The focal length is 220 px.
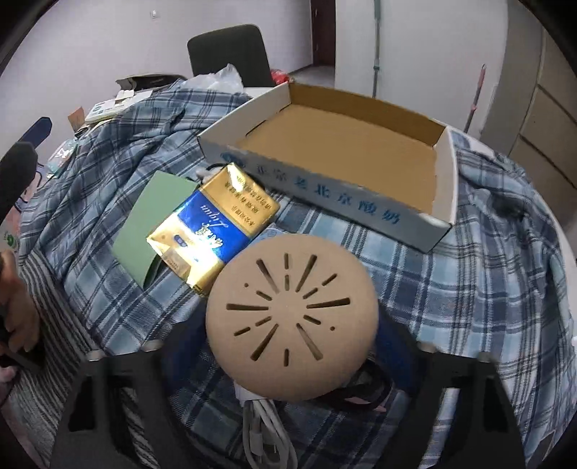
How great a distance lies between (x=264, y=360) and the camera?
7.6cm

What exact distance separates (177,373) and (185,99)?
14.76 inches

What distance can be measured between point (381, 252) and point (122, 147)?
404 mm

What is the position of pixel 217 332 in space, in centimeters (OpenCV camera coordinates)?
(-2.9, 3.8, 8.3)

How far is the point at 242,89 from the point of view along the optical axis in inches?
14.88

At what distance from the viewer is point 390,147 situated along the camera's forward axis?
232mm

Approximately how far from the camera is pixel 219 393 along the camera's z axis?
0.109 metres

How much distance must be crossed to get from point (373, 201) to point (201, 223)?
0.393 feet

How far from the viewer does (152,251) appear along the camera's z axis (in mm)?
150

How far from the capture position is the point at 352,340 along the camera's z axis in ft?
0.258

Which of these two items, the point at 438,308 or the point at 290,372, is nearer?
the point at 290,372

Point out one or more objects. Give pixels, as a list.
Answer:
- coiled white cable [263, 429]

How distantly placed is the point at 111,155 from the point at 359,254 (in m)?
0.398

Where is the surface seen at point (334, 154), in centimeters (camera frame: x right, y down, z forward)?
(5.2, -9.5, 22.6)

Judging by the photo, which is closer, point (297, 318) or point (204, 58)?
point (297, 318)

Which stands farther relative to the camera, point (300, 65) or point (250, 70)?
point (300, 65)

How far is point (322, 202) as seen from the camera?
178mm

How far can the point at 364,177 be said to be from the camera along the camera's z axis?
204 millimetres
